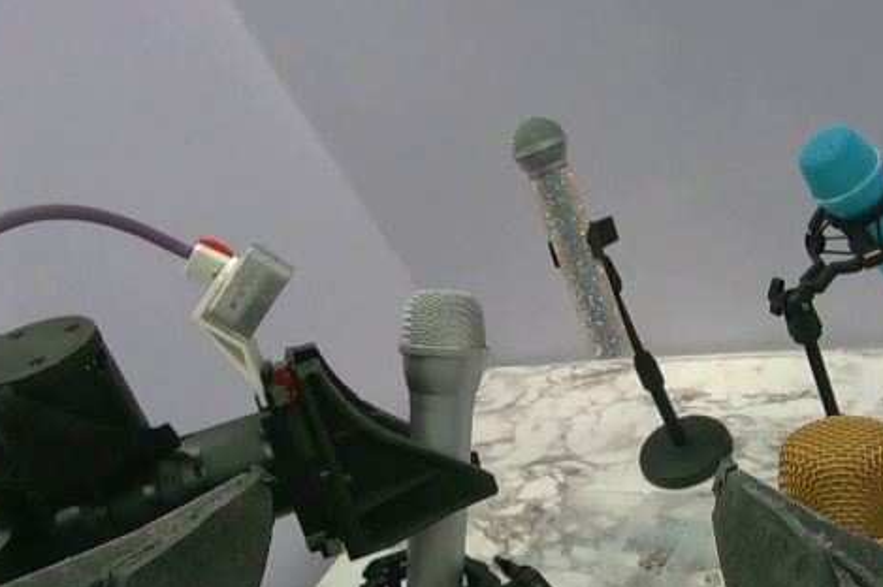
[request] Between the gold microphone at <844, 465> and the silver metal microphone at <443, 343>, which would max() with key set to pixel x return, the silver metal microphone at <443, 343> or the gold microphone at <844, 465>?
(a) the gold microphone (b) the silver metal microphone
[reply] a
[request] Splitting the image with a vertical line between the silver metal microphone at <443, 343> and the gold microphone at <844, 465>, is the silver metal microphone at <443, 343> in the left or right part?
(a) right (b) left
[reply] b
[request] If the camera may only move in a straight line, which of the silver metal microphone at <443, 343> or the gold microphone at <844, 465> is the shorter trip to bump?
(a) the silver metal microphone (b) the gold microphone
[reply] b
